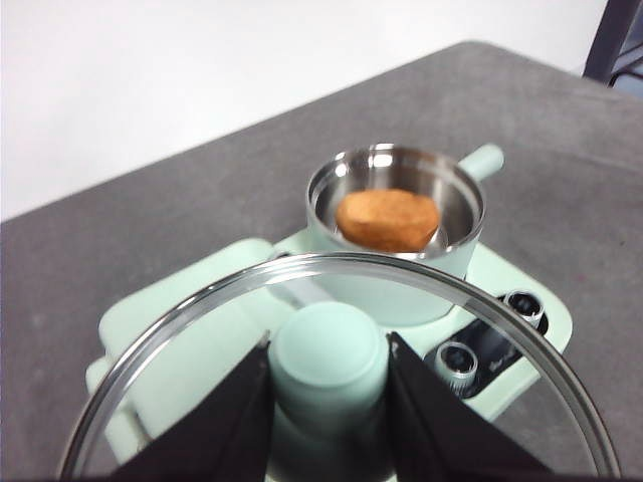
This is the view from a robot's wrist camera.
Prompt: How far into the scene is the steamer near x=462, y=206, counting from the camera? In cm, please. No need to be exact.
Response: 42 centimeters.

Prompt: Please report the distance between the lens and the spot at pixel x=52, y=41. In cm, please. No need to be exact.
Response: 53 centimeters.

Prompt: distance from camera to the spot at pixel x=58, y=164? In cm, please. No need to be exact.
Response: 61 centimeters.

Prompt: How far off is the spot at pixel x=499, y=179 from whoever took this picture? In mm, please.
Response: 653 millimeters.

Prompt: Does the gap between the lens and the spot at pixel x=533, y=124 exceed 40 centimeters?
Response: Yes.

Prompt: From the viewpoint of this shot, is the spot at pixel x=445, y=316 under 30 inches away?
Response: Yes.

